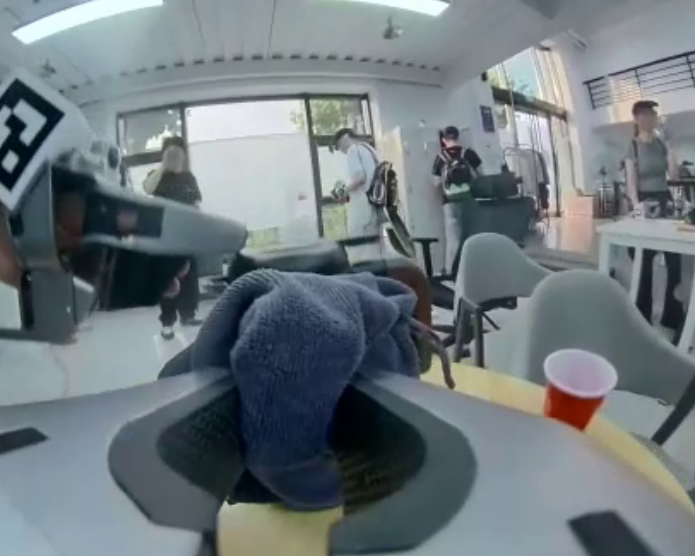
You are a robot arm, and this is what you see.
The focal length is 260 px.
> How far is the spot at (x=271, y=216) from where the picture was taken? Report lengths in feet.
About 11.2 ft
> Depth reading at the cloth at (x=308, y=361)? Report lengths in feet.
About 0.3 ft
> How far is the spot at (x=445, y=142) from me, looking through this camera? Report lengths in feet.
About 10.1 ft
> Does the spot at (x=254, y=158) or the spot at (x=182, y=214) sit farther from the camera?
The spot at (x=254, y=158)
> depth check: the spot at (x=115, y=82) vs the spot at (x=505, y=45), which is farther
The spot at (x=505, y=45)
